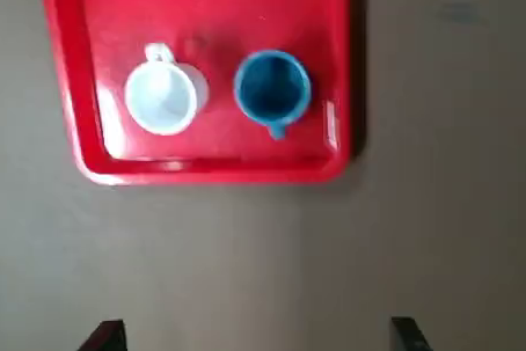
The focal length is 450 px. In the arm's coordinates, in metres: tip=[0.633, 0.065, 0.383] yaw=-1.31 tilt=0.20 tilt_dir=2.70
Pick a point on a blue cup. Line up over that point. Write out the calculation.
Blue cup: pixel (270, 82)
Going straight down, the gripper lands at: (322, 126)
Gap right in the picture ≈ -0.059 m
Gap up in the picture ≈ 0.050 m
Picture right, in the arm's axes = (cos(yaw), sin(yaw)) = (cos(-1.31), sin(-1.31)) = (0.258, -0.966)
Picture up, in the arm's axes = (-sin(yaw), cos(yaw)) = (0.966, 0.258)
Move = gap right * picture right + gap up * picture up = -0.059 * (0.258, -0.966) + 0.050 * (0.966, 0.258) = (0.033, 0.070) m
Target = tip + move = (0.633, 0.065) + (0.033, 0.070) = (0.666, 0.135) m
Length of the move = sqrt(0.033^2 + 0.070^2) = 0.077 m
Lined up before the move (within 0.02 m)? 0.077 >= 0.02, so no
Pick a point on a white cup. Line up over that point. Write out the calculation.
White cup: pixel (165, 88)
Going straight down, the gripper lands at: (322, 126)
Gap right in the picture ≈ -0.175 m
Gap up in the picture ≈ 0.046 m
Picture right, in the arm's axes = (cos(yaw), sin(yaw)) = (cos(-1.31), sin(-1.31)) = (0.258, -0.966)
Picture up, in the arm's axes = (-sin(yaw), cos(yaw)) = (0.966, 0.258)
Move = gap right * picture right + gap up * picture up = -0.175 * (0.258, -0.966) + 0.046 * (0.966, 0.258) = (-0.001, 0.181) m
Target = tip + move = (0.633, 0.065) + (-0.001, 0.181) = (0.632, 0.246) m
Length of the move = sqrt((-0.001)^2 + 0.181^2) = 0.181 m
Lined up before the move (within 0.02 m)? 0.181 >= 0.02, so no
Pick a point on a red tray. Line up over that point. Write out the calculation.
Red tray: pixel (221, 0)
Going straight down, the gripper lands at: (322, 126)
Gap right in the picture ≈ -0.113 m
Gap up in the picture ≈ 0.140 m
Picture right, in the arm's axes = (cos(yaw), sin(yaw)) = (cos(-1.31), sin(-1.31)) = (0.258, -0.966)
Picture up, in the arm's axes = (-sin(yaw), cos(yaw)) = (0.966, 0.258)
Move = gap right * picture right + gap up * picture up = -0.113 * (0.258, -0.966) + 0.140 * (0.966, 0.258) = (0.106, 0.145) m
Target = tip + move = (0.633, 0.065) + (0.106, 0.145) = (0.739, 0.210) m
Length of the move = sqrt(0.106^2 + 0.145^2) = 0.180 m
Lined up before the move (within 0.02 m)? 0.180 >= 0.02, so no
